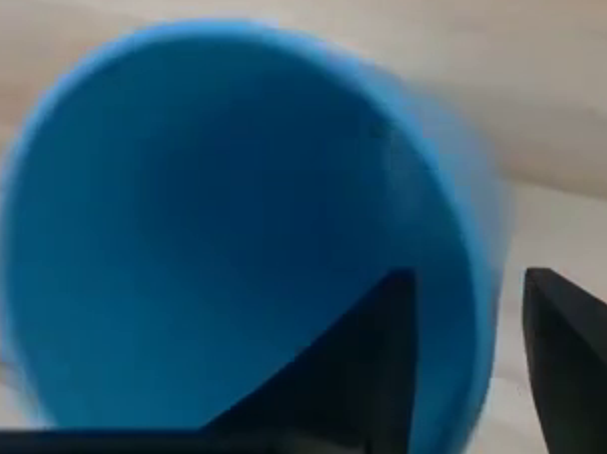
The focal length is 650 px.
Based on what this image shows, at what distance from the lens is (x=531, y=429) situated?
18.2 cm

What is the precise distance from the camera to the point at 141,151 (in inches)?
5.33

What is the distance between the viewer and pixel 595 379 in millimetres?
72

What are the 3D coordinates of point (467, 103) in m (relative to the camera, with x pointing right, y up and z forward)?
(0.046, 0.035, 0.176)

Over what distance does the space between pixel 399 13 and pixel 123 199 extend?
0.094 meters

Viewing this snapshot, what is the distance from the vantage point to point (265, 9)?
0.653 feet

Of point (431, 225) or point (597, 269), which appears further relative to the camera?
point (431, 225)

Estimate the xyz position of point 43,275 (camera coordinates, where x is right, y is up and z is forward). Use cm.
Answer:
(-4.4, -0.8, 12.2)

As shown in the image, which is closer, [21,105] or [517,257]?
[517,257]

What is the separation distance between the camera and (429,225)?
18.8 centimetres

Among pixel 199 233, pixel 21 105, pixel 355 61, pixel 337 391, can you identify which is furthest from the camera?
pixel 21 105

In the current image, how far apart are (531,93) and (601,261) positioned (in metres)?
0.050

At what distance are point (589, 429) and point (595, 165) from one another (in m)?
0.107

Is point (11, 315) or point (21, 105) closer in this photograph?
point (11, 315)

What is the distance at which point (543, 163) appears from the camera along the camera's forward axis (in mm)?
169

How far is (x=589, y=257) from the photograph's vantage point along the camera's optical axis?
0.168m

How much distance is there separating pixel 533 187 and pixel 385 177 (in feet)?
0.142

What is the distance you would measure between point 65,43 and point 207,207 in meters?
0.109

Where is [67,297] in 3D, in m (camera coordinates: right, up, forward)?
(-0.041, -0.012, 0.126)

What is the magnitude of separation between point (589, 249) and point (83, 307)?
0.123m

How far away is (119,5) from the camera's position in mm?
222

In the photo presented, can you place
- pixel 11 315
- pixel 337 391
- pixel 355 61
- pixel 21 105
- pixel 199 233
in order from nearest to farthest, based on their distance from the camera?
pixel 337 391 → pixel 11 315 → pixel 199 233 → pixel 355 61 → pixel 21 105

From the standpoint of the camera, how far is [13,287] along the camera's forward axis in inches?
4.60
